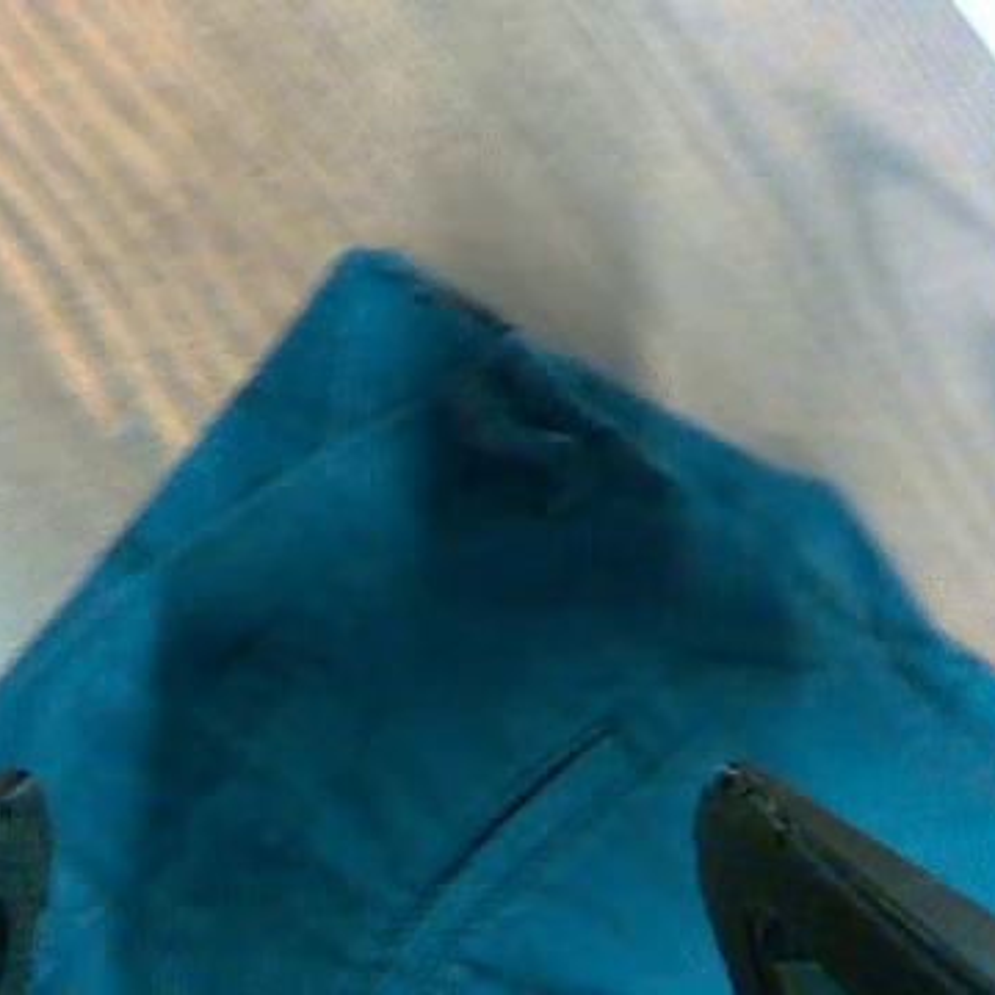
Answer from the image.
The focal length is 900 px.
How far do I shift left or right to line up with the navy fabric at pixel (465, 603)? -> Right: 2.3 centimetres.
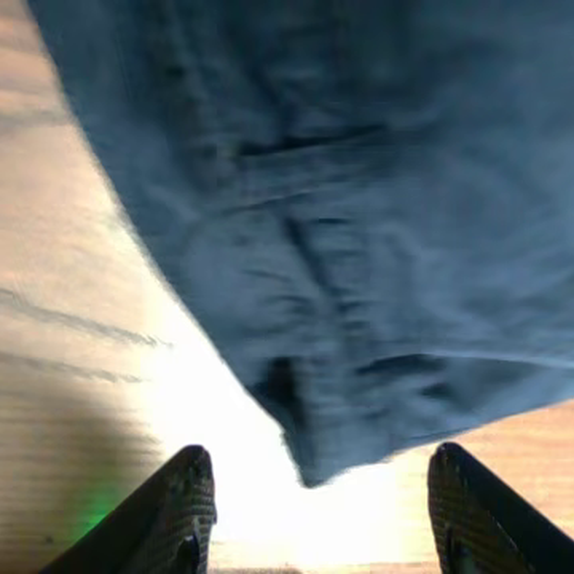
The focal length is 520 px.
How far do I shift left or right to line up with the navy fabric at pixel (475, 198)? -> Right: 4.8 centimetres.
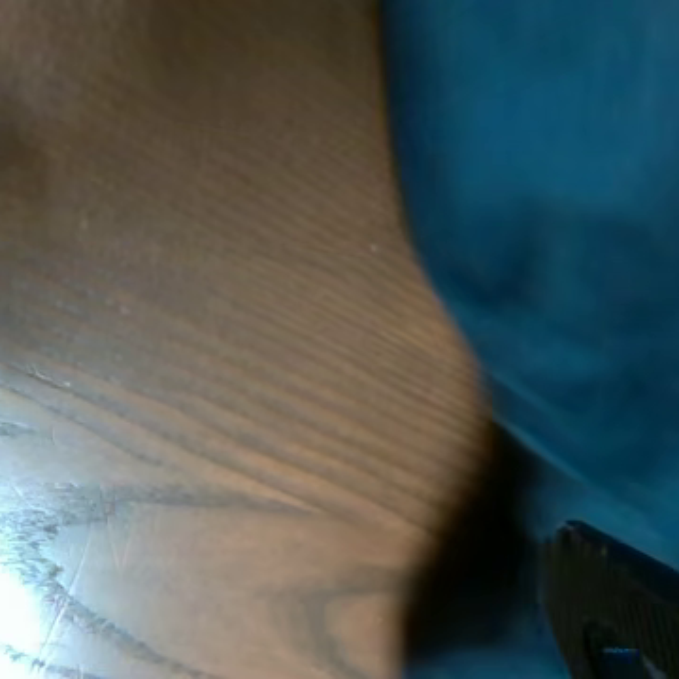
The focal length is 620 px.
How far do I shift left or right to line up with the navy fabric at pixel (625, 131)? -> Right: 14.7 centimetres.
